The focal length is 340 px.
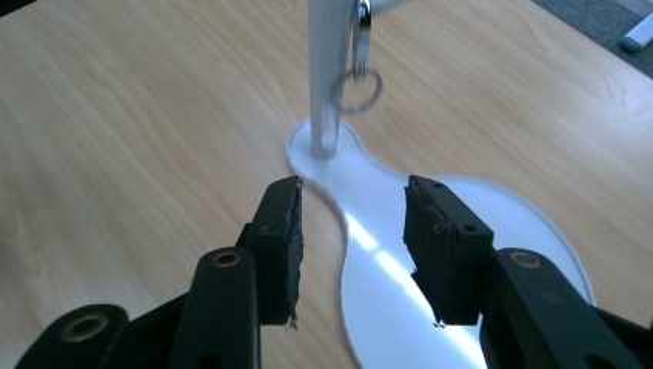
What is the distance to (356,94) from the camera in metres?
0.300

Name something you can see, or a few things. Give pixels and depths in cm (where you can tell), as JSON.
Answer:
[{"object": "white stand", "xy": [382, 295], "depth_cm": 22.3}, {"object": "hanging key ring", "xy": [358, 88]}]

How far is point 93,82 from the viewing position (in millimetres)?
301

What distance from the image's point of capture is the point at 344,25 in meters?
0.147

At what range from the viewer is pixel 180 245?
24.6cm

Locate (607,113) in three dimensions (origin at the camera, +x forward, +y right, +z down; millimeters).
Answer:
(296, 251, -63)

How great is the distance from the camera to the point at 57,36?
322 mm

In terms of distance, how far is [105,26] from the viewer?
12.87 inches

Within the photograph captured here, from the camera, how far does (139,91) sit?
11.73 inches

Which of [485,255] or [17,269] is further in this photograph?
[17,269]

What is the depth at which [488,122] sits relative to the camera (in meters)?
0.291

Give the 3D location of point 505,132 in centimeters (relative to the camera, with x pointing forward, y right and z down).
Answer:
(28.7, 15.5, -4.4)

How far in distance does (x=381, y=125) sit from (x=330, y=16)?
0.509 ft

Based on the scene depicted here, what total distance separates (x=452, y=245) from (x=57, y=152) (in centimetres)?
32.1

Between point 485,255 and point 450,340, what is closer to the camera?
point 485,255

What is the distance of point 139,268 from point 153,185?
65mm

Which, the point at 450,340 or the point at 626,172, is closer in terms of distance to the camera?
the point at 450,340

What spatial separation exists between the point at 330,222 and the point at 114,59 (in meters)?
0.256
